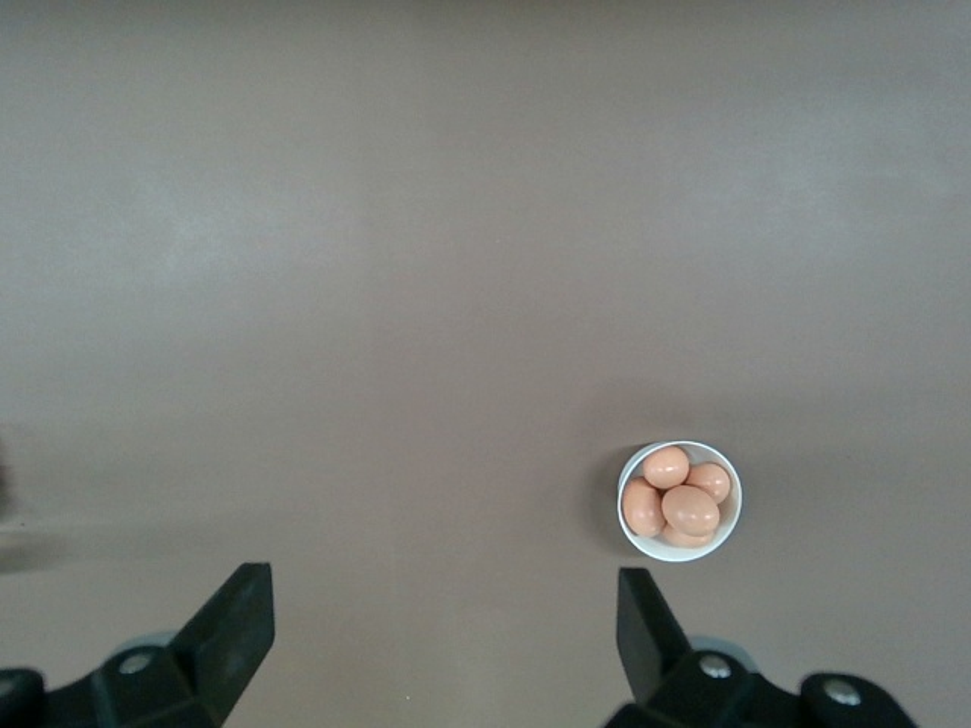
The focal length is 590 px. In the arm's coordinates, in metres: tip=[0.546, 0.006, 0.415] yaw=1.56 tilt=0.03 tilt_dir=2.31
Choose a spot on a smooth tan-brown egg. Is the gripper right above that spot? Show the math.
Smooth tan-brown egg: at (642, 501)
Going straight down, the gripper lands at: (466, 386)
Offset right in the picture ~ 0.165 m
Offset up in the picture ~ -0.106 m
Picture right, in the arm's axes = (cos(yaw), sin(yaw)) = (cos(1.56), sin(1.56)) = (0.011, 1.000)
Picture up, in the arm's axes = (-sin(yaw), cos(yaw)) = (-1.000, 0.011)
Move = offset right * picture right + offset up * picture up = 0.165 * (0.011, 1.000) + (-0.106) * (-1.000, 0.011) = (0.108, 0.164) m
Goal = tip + move = (0.546, 0.006) + (0.108, 0.164) = (0.654, 0.170) m
Length of the move = sqrt(0.108**2 + 0.164**2) = 0.196 m
Lined up (within 0.02 m)? 0.196 >= 0.02, so no
